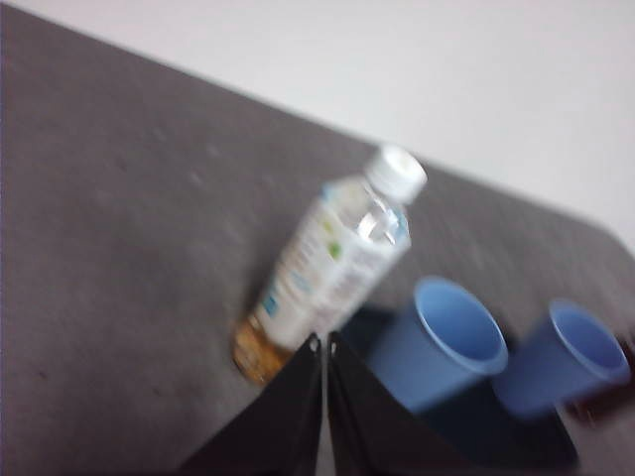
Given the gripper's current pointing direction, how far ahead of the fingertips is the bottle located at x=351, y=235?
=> The bottle located at x=351, y=235 is 148mm ahead.
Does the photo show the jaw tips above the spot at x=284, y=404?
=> Yes.
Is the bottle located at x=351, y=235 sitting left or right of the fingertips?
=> Going by the photo, right.
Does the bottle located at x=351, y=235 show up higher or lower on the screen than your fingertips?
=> The bottle located at x=351, y=235 is higher in the shot.
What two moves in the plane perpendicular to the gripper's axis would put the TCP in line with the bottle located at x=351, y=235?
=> Shift 15mm to the right and 22mm down.
